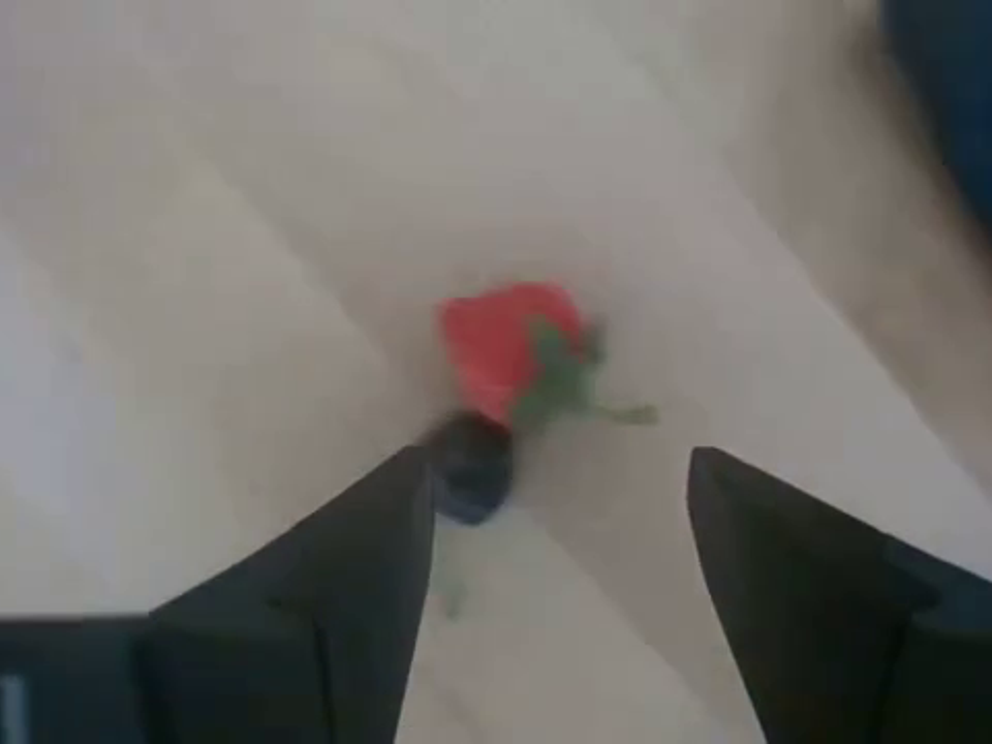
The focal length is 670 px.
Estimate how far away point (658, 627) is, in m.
0.17
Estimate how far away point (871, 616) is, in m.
0.06
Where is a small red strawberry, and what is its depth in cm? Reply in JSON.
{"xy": [513, 348], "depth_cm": 14.2}
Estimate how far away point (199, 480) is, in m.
0.17
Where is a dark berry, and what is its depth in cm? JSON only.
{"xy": [470, 468], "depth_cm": 14.8}
